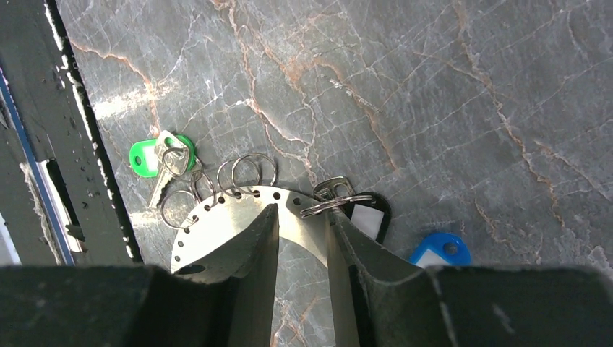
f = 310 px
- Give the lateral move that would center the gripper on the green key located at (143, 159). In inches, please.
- left: 3.8 inches
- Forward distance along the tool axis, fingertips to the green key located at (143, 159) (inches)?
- 1.8 inches
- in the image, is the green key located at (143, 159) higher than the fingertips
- yes
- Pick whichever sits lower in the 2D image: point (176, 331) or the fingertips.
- point (176, 331)
